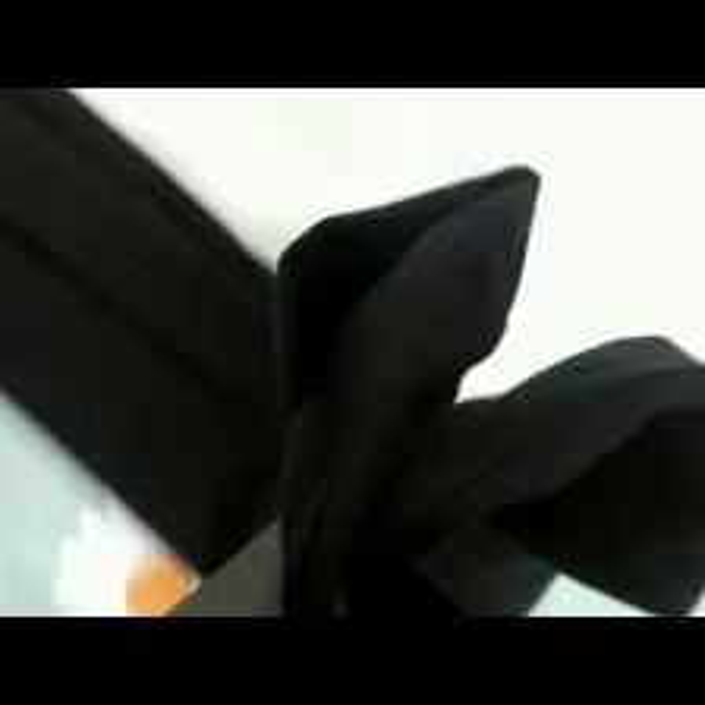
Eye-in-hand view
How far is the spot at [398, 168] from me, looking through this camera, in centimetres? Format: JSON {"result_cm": 40}
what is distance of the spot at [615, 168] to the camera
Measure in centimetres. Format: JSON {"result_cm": 39}
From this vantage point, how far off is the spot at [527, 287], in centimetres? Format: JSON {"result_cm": 39}
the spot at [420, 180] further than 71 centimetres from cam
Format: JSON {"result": false}
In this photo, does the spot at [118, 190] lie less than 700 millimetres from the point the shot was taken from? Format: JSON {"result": true}
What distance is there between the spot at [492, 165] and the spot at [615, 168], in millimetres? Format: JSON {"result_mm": 65}
